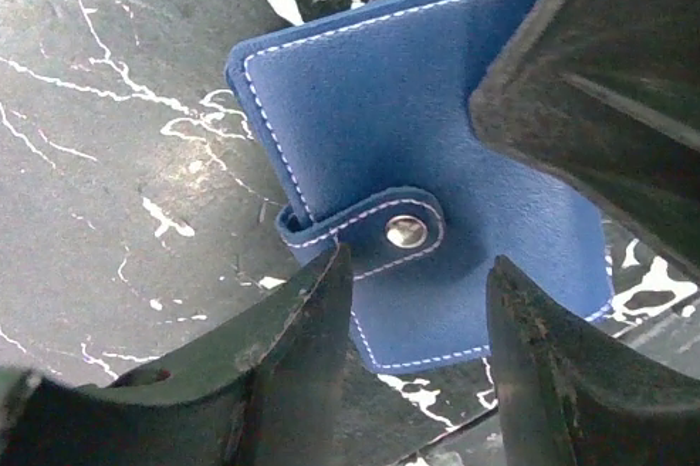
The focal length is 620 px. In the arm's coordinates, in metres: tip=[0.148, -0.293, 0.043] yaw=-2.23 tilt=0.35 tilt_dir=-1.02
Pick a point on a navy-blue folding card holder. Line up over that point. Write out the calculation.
Navy-blue folding card holder: pixel (354, 84)
Going straight down, the gripper lands at: (412, 247)
Offset right in the picture ≈ -0.012 m
Offset up in the picture ≈ 0.042 m
Picture right, in the arm's axes = (cos(yaw), sin(yaw)) = (cos(-2.23), sin(-2.23)) = (-0.612, -0.790)
Picture up, in the arm's axes = (-sin(yaw), cos(yaw)) = (0.790, -0.612)
Move = offset right · picture right + offset up · picture up = -0.012 · (-0.612, -0.790) + 0.042 · (0.790, -0.612) = (0.041, -0.016) m
New position = tip + move = (0.148, -0.293) + (0.041, -0.016) = (0.189, -0.309) m
Length of the move = √(0.041² + (-0.016)²) = 0.044 m
Already lined up (within 0.02 m)? 0.044 ≥ 0.02, so no
